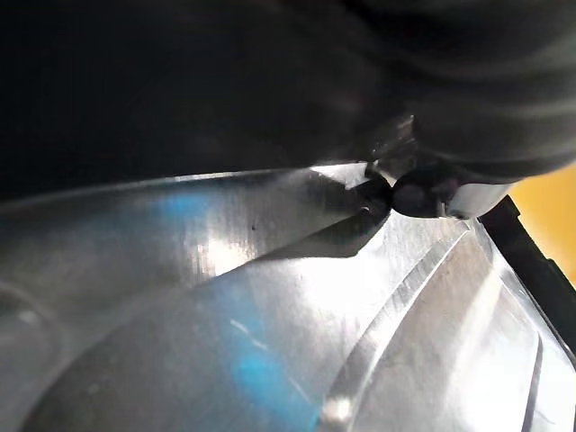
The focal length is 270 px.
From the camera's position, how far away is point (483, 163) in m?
0.063

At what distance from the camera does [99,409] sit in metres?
0.041

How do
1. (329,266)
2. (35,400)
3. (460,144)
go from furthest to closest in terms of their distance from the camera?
(329,266) → (460,144) → (35,400)

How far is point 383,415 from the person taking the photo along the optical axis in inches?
3.16

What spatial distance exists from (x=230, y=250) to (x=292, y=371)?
32 mm

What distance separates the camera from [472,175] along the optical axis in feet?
0.225

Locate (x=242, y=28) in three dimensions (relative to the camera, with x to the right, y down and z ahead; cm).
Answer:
(-0.8, -2.9, 4.1)

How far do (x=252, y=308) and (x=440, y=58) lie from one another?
0.059 metres

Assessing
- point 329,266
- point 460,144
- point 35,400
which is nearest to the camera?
point 35,400

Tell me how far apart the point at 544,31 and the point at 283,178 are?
0.055 meters

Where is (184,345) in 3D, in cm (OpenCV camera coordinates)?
(-2.1, 2.2, 5.1)

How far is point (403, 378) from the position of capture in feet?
0.296

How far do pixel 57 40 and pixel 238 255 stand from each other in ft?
0.151

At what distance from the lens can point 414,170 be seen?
0.271 feet

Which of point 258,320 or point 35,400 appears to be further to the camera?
point 258,320

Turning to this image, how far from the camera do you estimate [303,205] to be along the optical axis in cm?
7.9

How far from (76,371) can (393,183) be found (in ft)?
0.304

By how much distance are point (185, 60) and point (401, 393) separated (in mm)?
104

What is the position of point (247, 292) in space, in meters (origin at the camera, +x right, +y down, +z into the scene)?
(-0.011, 0.015, 0.063)

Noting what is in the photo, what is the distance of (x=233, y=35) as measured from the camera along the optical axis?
4.1 cm

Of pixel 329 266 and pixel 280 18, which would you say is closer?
pixel 280 18

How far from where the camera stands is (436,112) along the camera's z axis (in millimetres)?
57

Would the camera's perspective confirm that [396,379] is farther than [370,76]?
Yes
